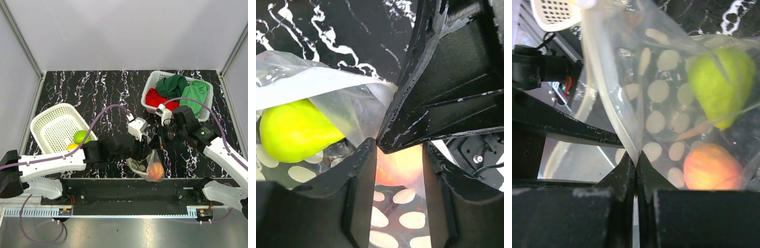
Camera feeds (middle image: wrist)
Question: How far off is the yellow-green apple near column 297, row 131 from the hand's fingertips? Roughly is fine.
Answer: 13cm

